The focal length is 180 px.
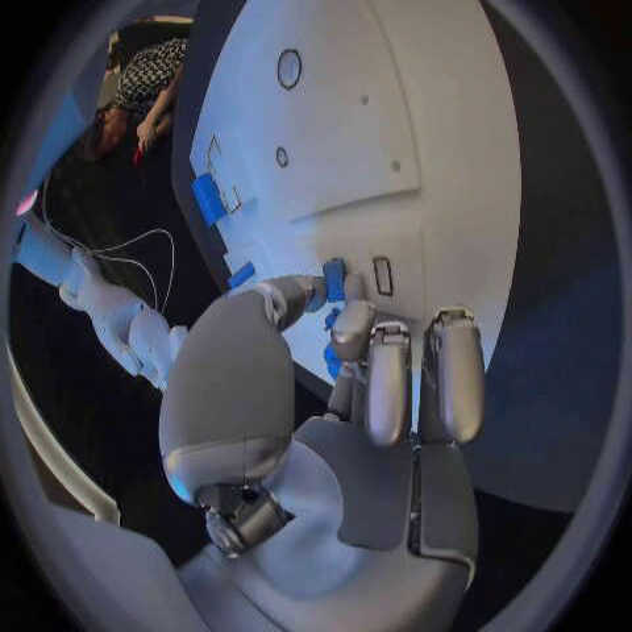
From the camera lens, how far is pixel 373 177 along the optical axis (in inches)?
3.18

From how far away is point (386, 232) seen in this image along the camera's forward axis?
9.7 centimetres

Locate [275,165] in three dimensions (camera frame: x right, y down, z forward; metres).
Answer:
(-0.033, -0.093, 0.117)

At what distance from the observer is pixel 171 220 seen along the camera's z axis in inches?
16.26

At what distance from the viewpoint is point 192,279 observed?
0.494m

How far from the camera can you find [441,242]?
0.261 ft

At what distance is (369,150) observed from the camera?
0.074 m

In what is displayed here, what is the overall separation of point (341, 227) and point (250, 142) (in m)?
0.102

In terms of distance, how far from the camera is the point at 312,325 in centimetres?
22.9

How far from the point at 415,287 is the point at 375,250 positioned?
0.102 feet

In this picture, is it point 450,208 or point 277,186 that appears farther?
point 277,186

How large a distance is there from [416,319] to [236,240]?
0.821 feet

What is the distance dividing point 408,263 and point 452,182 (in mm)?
45

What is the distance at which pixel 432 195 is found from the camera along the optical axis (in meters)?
0.071

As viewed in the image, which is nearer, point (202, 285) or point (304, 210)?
point (304, 210)

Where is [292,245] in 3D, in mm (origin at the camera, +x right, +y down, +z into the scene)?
(-24, -53, 161)

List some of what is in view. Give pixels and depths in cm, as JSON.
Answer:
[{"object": "small blue peg", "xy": [335, 278], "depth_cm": 12.5}]

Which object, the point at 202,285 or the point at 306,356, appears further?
the point at 202,285
